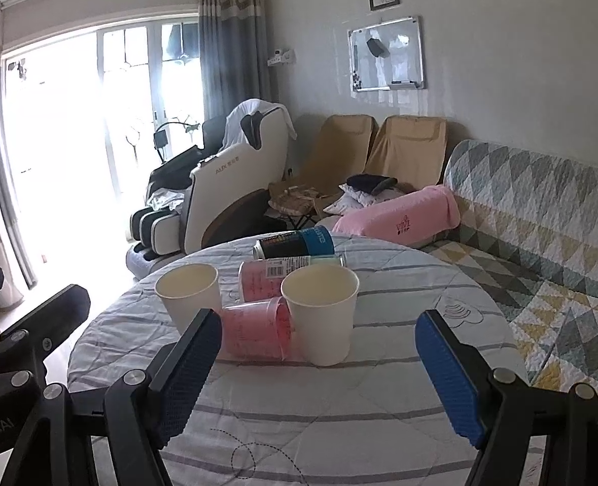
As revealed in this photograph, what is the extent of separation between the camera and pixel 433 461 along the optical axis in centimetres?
17.5

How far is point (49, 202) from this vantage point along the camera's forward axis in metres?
2.066

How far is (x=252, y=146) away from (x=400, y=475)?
1.982m

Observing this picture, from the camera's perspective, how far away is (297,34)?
7.026ft

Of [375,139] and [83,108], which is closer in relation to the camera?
[375,139]

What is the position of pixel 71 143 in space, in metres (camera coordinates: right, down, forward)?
(-1.970, -0.821, 2.059)

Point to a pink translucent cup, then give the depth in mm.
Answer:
(254, 330), 287 mm

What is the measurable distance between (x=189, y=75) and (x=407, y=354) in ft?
9.662

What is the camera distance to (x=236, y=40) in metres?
2.302

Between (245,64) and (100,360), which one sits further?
(245,64)

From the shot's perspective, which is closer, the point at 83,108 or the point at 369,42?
the point at 369,42

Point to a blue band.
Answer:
(318, 241)

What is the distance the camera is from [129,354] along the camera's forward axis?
315 millimetres

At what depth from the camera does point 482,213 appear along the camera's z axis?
112.2 cm

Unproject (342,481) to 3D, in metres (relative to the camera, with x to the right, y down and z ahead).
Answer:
(0.028, 0.172, 0.176)

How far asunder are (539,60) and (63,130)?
323.3cm

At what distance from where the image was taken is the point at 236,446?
0.212 metres

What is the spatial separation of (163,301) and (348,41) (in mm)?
2061

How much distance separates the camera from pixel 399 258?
1.544ft
